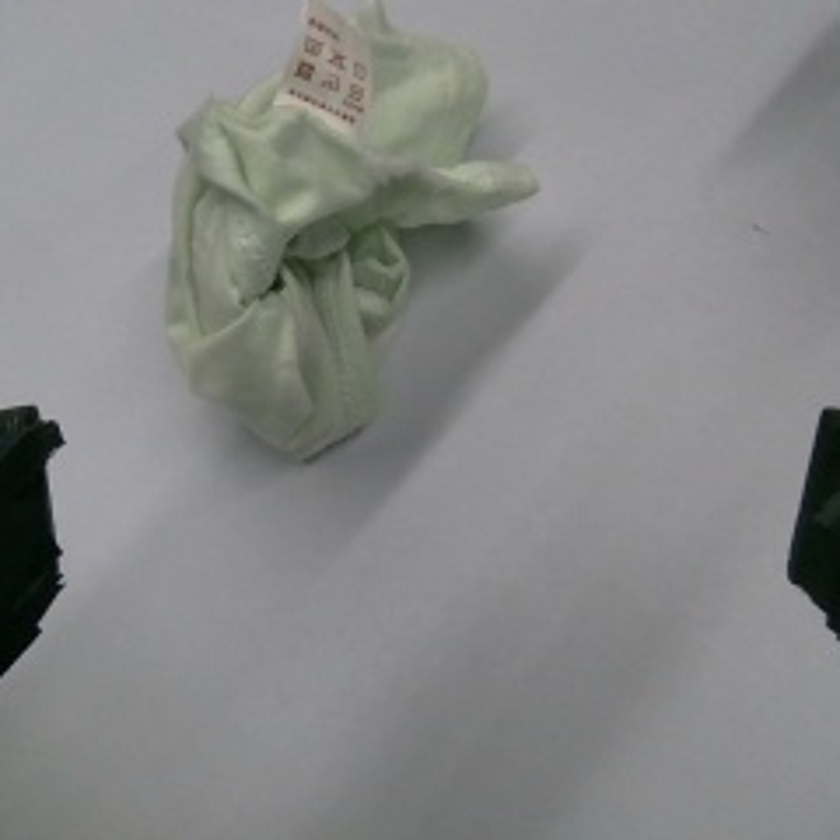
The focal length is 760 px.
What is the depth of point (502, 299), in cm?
23.1
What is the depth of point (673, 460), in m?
0.20
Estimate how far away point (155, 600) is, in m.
0.20
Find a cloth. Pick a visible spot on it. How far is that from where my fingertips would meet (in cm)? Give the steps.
Where the fingertips would meet: at (432, 434), depth ≈ 11.2 cm
Cloth: at (306, 264), depth ≈ 19.5 cm
Ahead = object depth − fingertip depth = 19.5 − 11.2 = 8.3 cm
Right of the fingertips ≈ -2.5 cm
Down from the fingertips ≈ -4.2 cm
Straight-line distance = √(ahead² + right² + down²) = √(8.3² + (-2.5)² + (-4.2)²) = 9.6 cm
